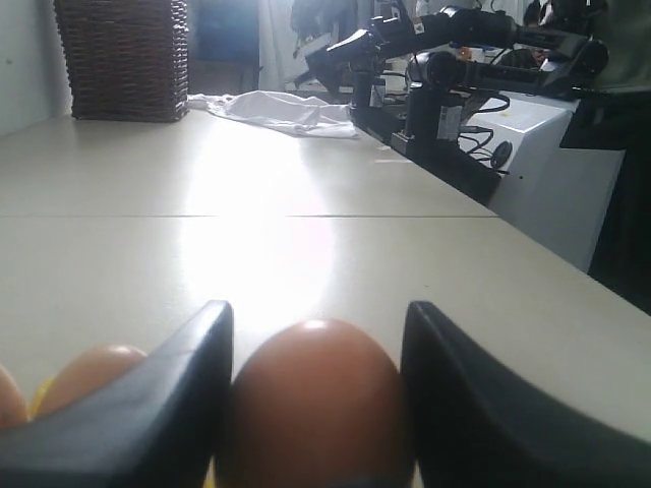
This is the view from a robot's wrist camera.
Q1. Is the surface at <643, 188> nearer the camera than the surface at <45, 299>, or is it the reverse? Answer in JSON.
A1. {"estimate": "surface at <45, 299>"}

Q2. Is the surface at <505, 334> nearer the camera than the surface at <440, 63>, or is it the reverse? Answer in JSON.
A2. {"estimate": "surface at <505, 334>"}

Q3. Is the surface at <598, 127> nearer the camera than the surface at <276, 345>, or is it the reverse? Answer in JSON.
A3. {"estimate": "surface at <276, 345>"}

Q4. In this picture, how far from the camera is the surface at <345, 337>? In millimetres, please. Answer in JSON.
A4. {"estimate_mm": 111}

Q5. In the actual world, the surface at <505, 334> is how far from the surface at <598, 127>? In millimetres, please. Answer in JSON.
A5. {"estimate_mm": 829}

